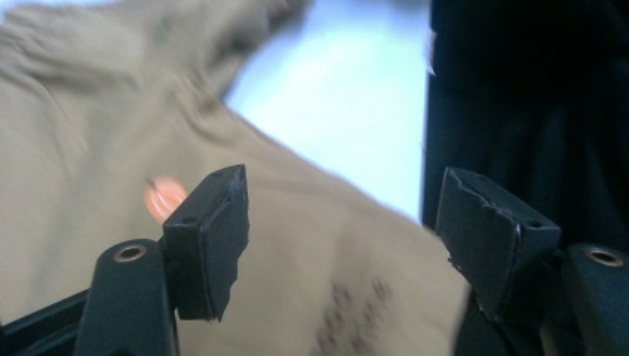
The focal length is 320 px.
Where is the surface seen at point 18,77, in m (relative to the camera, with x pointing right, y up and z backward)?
(-0.240, 0.081, -0.259)

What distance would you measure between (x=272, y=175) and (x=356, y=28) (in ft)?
0.71

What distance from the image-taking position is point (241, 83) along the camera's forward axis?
28.2 centimetres

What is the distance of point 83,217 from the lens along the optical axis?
0.20 meters

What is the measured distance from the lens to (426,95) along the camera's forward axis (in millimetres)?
281

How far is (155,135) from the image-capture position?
0.24 m

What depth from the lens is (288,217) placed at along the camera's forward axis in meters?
0.20

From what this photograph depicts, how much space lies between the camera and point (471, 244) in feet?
0.28

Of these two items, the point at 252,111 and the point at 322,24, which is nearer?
the point at 252,111

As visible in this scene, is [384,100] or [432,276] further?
[384,100]

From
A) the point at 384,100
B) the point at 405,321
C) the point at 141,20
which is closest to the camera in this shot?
the point at 405,321

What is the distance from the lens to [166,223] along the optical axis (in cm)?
7.0

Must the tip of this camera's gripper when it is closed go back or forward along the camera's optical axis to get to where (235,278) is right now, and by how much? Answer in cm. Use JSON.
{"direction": "back", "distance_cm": 2.6}

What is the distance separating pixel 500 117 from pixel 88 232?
310mm

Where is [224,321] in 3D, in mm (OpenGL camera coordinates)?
(-46, -73, -163)

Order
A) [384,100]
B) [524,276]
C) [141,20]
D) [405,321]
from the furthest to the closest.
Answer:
[141,20] → [384,100] → [405,321] → [524,276]

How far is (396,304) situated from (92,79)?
288 millimetres

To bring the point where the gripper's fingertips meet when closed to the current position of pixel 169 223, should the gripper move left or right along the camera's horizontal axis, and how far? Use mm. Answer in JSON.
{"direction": "left", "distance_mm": 41}

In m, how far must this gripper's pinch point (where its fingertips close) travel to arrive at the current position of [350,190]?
0.10

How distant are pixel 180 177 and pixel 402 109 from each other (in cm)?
18.2

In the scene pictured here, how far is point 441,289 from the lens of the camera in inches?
6.93

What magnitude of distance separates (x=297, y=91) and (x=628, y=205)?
0.25 meters

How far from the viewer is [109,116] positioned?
0.24m

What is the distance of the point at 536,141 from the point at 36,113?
382 mm

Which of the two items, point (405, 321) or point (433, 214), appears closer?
point (405, 321)

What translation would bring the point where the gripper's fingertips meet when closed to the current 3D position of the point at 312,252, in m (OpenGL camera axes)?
(-0.011, -0.036, -0.074)

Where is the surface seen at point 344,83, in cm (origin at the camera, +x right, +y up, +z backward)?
(2.7, 8.4, -28.7)
